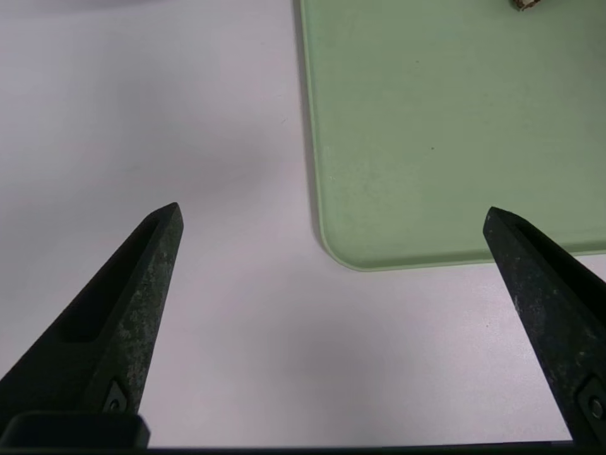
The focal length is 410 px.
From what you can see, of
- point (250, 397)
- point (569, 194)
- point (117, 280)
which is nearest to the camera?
point (117, 280)

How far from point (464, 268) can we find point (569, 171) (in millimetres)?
104

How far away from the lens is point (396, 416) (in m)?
0.32

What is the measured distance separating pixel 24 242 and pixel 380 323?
304 millimetres

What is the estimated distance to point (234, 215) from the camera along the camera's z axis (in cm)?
32.4

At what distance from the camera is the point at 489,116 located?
302mm

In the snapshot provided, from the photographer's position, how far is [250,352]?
0.33m

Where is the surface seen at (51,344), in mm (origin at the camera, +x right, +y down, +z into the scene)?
(-48, 22, 77)

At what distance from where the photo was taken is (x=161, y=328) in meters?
0.33

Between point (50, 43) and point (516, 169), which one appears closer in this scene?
point (516, 169)

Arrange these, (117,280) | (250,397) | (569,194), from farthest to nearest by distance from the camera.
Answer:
(250,397) → (569,194) → (117,280)

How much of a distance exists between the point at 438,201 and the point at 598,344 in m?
0.24

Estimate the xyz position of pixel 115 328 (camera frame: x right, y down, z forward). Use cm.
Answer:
(-3.8, 2.0, 8.1)

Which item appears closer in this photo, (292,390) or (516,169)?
(516,169)

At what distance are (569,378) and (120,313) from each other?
95mm

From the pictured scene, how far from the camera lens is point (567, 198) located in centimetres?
30.0

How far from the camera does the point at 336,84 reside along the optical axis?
1.022 ft

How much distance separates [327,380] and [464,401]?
10.7cm

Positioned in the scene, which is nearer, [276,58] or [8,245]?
[276,58]

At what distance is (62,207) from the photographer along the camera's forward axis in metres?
0.34

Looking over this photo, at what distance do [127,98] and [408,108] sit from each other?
224mm

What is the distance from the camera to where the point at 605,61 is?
29.4 cm

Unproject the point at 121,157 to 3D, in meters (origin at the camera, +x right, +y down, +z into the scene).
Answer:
(-0.148, -0.057, 0.330)
